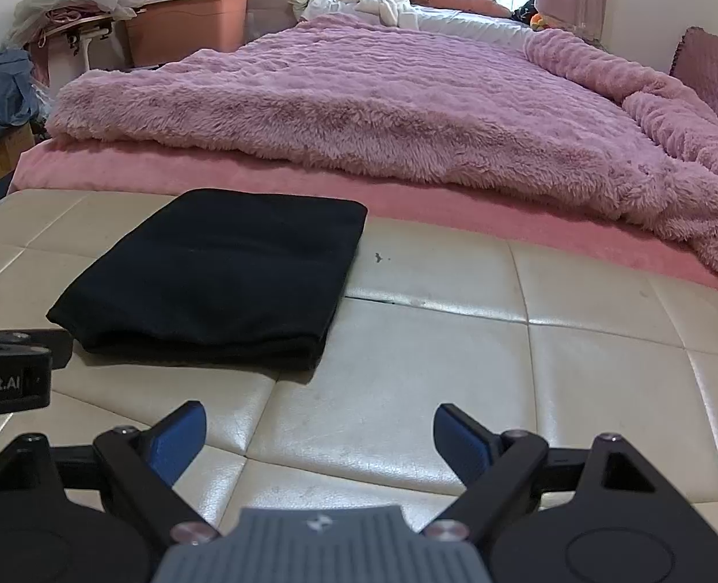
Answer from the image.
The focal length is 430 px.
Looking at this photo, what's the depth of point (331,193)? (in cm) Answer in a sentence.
Along the camera's viewing axis, point (331,193) is 56.2 centimetres out.

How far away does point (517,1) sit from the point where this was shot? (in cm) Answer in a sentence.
In this image, the depth of point (517,1) is roughly 228.7 centimetres.

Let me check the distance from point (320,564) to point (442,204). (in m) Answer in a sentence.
A straight line from point (320,564) to point (442,204) would be 0.538 metres long.

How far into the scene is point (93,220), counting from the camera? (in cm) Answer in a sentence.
The distance between the lens and point (93,220) is 49.7 centimetres.

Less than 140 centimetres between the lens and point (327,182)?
yep

